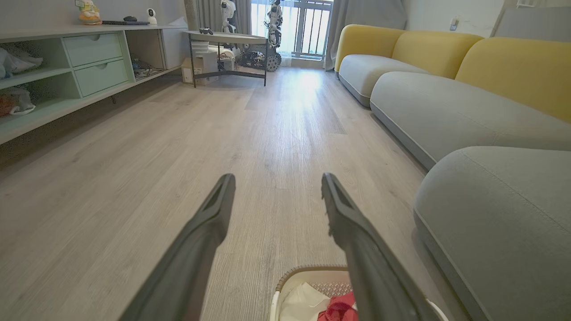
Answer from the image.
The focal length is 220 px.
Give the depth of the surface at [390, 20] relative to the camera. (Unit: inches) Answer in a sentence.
From the lens, the surface at [390, 20] is about 121.1 in away.
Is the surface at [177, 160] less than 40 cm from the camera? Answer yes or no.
no
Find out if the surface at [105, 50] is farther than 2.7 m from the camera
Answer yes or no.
no
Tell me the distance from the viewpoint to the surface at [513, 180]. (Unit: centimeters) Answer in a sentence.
Measured from the camera, the surface at [513, 180] is 43.6 cm away.
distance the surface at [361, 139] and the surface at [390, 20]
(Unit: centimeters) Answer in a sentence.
The distance from the surface at [361, 139] to the surface at [390, 20] is 270.6 cm.
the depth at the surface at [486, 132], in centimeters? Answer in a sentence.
From the viewpoint of this photo, the surface at [486, 132] is 75.4 cm away.
